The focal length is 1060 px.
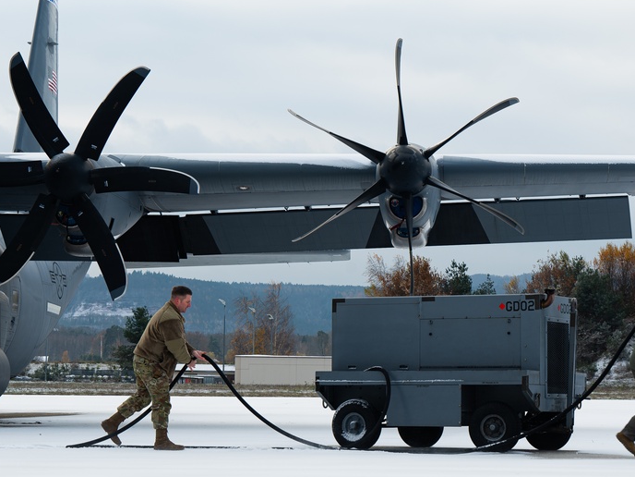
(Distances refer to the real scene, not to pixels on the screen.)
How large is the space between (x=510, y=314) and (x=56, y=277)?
1320 centimetres

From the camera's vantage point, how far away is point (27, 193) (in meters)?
18.6

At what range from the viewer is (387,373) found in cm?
1261

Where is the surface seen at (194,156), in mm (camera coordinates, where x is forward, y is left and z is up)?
(18517, 2144, 1422)

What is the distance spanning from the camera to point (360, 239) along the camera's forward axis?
20062 mm

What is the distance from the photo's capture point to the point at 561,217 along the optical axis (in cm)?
1926

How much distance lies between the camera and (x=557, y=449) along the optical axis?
1287 centimetres

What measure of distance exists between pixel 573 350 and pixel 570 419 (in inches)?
33.8

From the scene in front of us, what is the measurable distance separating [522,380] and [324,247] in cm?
870

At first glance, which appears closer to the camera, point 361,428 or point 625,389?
point 361,428

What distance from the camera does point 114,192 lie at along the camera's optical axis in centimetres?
1776

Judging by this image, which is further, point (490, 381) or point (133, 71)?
point (133, 71)

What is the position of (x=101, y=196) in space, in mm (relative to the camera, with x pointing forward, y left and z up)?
(17708, 3591, 697)

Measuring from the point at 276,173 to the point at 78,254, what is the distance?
3645 mm

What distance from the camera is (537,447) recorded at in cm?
1311

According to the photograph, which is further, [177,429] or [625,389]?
[625,389]

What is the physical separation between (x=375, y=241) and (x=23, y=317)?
7.07m

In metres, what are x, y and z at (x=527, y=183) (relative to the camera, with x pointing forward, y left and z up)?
(18.52, -3.70, 0.97)

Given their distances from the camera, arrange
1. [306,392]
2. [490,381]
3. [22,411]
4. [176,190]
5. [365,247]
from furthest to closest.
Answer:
1. [306,392]
2. [22,411]
3. [365,247]
4. [176,190]
5. [490,381]

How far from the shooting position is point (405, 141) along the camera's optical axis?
55.7 feet

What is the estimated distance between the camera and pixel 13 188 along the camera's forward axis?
18320mm

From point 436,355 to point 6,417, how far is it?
13.5 meters

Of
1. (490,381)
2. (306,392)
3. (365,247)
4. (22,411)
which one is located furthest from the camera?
(306,392)
